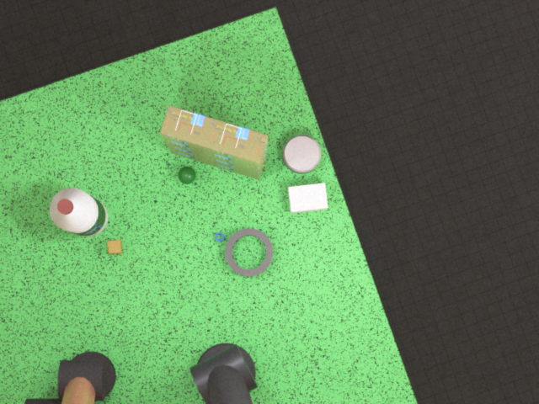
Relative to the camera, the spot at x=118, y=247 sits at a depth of 8.2 feet.
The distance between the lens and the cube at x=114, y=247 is 8.2 feet.
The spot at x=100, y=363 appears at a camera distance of 7.8 feet.
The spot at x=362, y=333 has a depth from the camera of 8.3 feet.
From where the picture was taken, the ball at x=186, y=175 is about 8.2 feet away.
